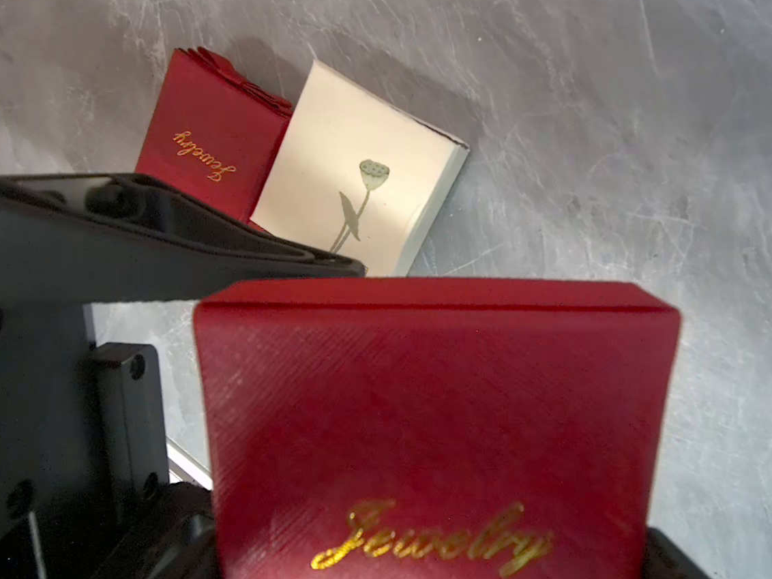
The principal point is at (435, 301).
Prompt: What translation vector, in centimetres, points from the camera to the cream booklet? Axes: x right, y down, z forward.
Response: (-3.3, -5.7, 23.4)

